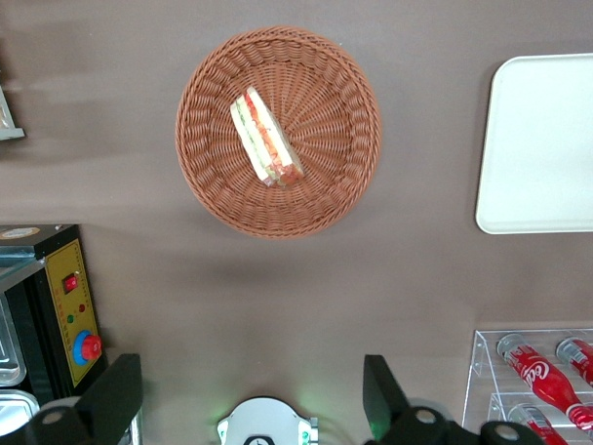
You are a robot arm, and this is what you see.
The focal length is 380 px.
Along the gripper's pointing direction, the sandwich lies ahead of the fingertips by 14 inches.
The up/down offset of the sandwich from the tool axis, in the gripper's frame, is 5 inches up.
